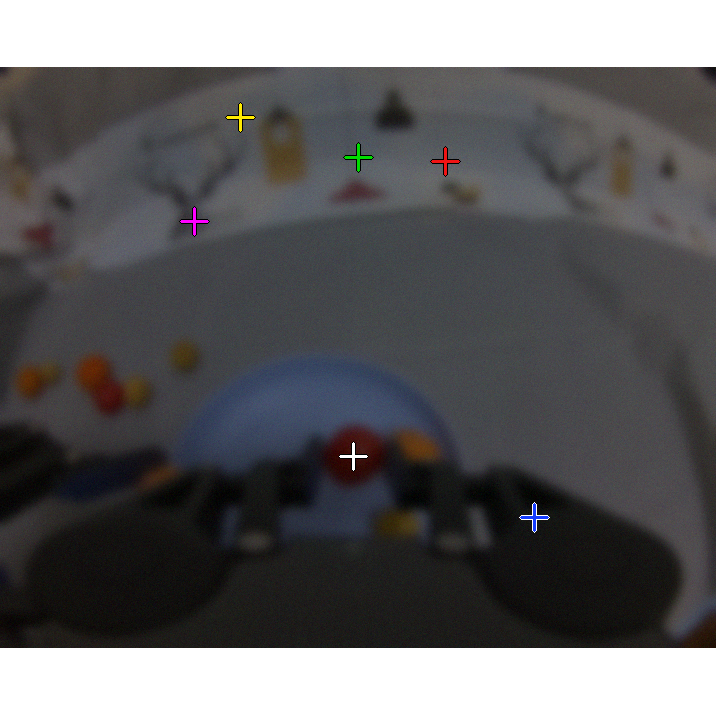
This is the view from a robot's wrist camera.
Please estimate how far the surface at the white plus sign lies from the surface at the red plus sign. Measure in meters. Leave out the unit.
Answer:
0.497
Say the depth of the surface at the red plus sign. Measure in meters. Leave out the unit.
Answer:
0.440
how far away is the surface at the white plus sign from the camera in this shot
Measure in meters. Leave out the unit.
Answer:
0.129
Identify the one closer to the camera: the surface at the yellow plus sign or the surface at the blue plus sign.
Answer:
surface at the blue plus sign
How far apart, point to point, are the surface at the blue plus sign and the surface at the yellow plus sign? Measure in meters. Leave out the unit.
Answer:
0.558
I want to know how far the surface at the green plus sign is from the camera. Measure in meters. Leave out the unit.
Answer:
0.440
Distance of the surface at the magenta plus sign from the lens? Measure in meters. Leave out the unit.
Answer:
0.428
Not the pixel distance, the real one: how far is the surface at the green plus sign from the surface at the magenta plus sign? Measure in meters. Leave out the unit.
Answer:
0.266
